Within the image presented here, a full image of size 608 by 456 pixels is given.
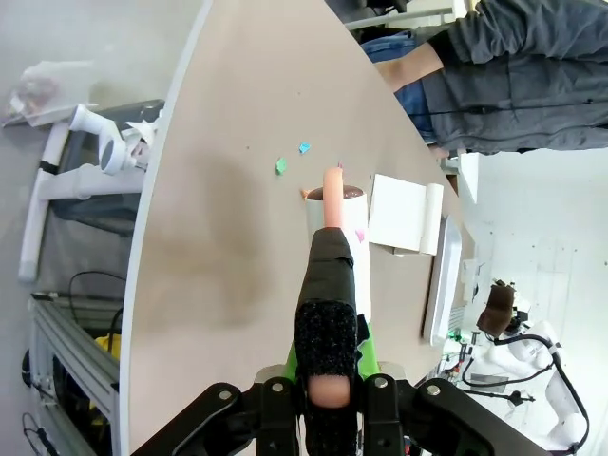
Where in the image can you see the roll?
(359,256)

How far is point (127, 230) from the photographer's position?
3.271 ft

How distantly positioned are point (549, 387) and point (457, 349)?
1171 millimetres

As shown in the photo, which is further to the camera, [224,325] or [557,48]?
[557,48]

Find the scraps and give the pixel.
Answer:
(282,166)

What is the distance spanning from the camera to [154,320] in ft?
0.712

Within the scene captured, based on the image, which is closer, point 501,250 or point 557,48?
point 557,48

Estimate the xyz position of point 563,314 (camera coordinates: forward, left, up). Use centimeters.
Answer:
(310.6, -300.6, -95.1)

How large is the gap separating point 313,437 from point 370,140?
44.4 centimetres

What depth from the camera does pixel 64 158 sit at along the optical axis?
837mm

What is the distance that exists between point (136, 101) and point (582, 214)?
4489mm

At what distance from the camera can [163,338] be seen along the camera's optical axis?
22.4 centimetres

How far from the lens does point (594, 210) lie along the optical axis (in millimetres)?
3095

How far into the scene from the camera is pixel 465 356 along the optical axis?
2093 mm

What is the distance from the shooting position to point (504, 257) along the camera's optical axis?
12.112 ft

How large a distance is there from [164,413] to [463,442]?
8.88 inches

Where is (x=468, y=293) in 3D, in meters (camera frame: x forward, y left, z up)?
(2.751, -1.440, -0.527)

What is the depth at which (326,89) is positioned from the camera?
375mm
